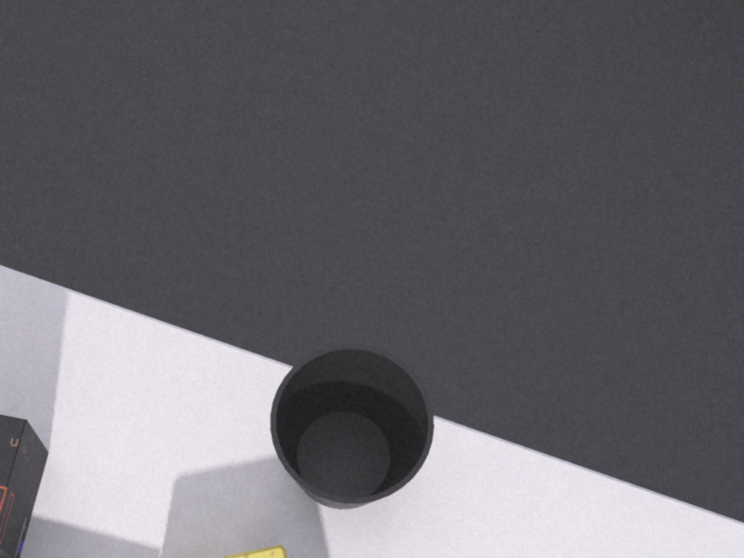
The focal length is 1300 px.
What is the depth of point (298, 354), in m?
1.473
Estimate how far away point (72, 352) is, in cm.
73.7
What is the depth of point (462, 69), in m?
1.621
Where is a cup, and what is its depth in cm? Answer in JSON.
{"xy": [352, 425], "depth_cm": 73.0}
